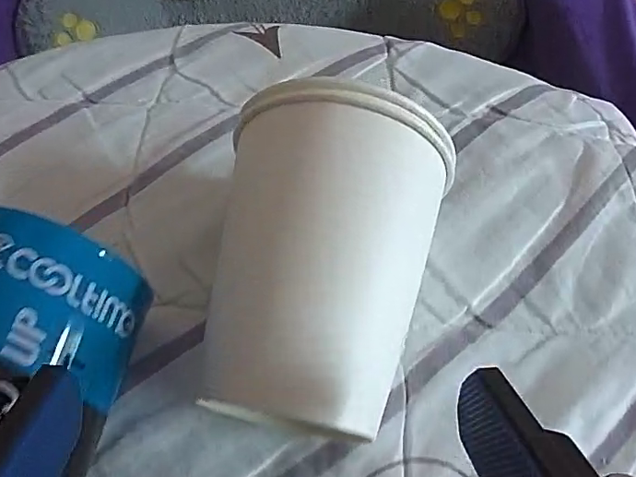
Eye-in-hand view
For the white paper cup at column 341, row 179, the width is 0.057m.
